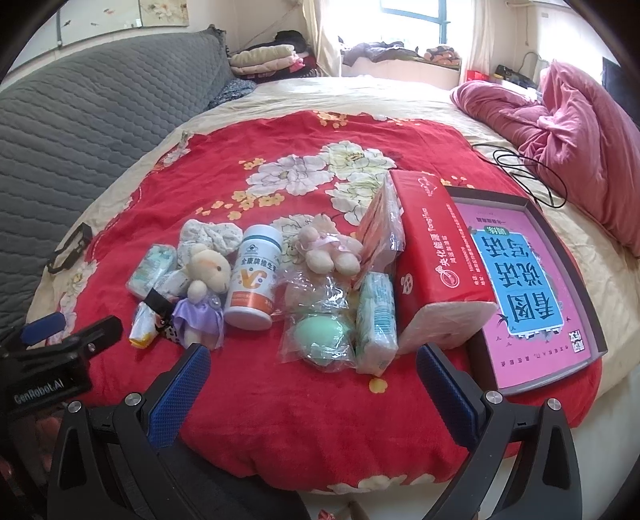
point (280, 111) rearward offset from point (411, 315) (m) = 0.571
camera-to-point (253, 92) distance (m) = 1.177
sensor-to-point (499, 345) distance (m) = 0.199
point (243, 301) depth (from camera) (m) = 0.218
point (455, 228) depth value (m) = 0.196
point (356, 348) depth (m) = 0.192
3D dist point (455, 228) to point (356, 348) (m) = 0.139
